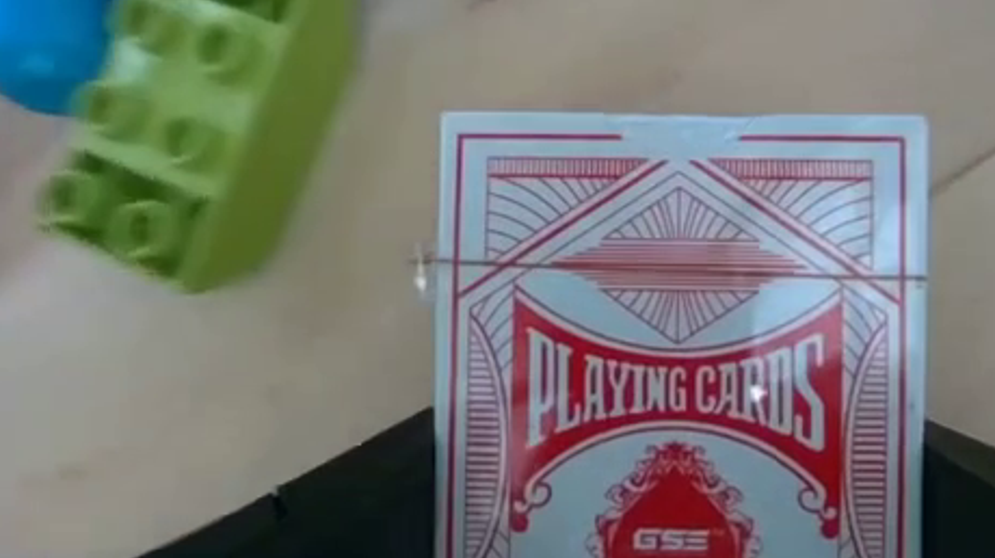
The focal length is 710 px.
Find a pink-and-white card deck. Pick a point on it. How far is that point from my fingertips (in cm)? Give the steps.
Where the fingertips would meet: pixel (671, 440), depth ≈ 10.9 cm
Pink-and-white card deck: pixel (682, 275), depth ≈ 8.9 cm
Ahead = object depth − fingertip depth = 8.9 − 10.9 = -2.0 cm
Right of the fingertips ≈ -0.1 cm
Down from the fingertips ≈ -2.4 cm
Distance = √(ahead² + right² + down²) = √((-2.0)² + (-0.1)² + (-2.4)²) = 3.1 cm
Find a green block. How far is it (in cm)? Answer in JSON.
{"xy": [206, 107], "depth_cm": 11.7}
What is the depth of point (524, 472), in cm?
9.0
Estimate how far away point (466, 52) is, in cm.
13.2
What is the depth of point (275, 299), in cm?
13.4
